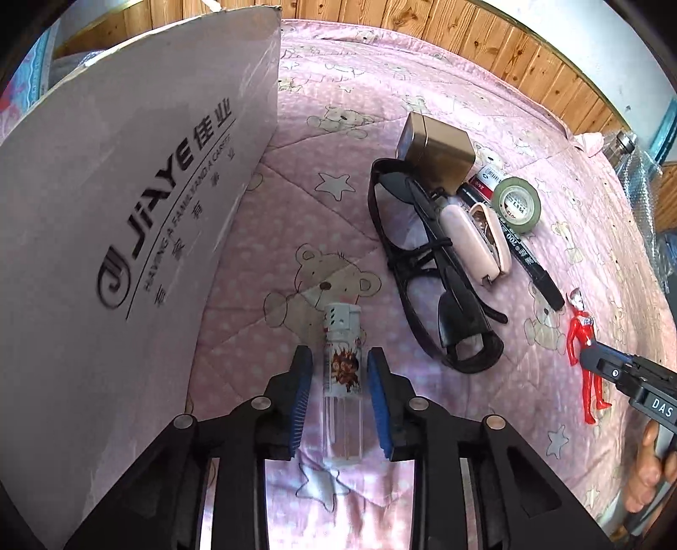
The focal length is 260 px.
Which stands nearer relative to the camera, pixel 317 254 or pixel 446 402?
pixel 446 402

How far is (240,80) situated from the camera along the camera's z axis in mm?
98

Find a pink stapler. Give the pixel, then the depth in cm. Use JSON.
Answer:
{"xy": [470, 241], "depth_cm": 15.3}

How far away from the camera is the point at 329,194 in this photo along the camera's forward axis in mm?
174

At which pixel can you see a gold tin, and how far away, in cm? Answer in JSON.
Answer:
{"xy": [440, 148], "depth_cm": 15.7}

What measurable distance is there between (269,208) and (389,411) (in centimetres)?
14.1

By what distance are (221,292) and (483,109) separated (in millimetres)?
482

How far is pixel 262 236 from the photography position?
0.503 ft

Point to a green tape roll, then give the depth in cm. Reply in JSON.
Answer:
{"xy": [516, 204], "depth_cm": 18.3}

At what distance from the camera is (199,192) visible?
10.0cm

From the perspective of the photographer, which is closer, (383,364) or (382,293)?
(383,364)

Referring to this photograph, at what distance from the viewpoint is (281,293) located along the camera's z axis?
0.140 m

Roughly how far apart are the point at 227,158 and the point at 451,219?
0.144 metres

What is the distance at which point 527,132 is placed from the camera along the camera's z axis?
329mm

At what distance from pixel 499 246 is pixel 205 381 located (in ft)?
0.650

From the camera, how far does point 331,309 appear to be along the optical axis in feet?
0.440

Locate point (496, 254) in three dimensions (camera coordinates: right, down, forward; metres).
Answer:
(0.107, -0.022, 0.152)

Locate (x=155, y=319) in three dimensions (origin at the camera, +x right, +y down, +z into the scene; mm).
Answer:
(-69, 12, 81)

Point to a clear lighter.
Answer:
(343, 383)

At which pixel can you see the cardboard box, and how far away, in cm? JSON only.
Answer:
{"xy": [127, 220], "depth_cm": 5.7}

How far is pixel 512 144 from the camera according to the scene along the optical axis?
10.99 inches

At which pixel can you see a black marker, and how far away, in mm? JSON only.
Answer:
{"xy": [525, 254], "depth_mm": 169}
